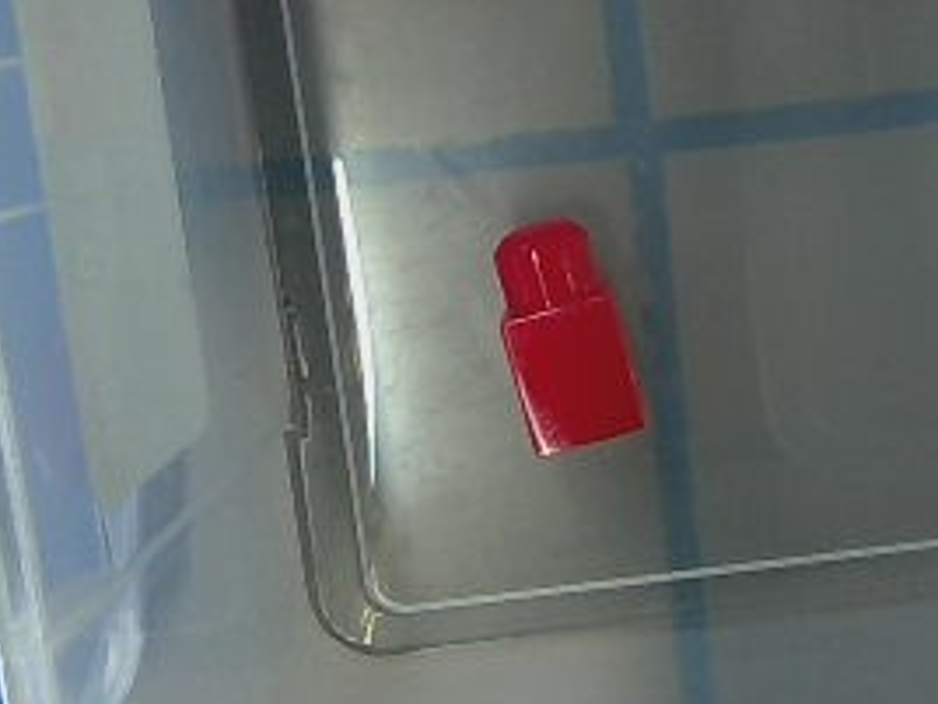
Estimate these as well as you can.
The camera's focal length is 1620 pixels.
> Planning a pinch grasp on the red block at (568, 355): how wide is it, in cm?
Roughly 3.0 centimeters
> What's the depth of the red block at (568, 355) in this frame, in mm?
Roughly 417 millimeters
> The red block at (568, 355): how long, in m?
Roughly 0.059 meters
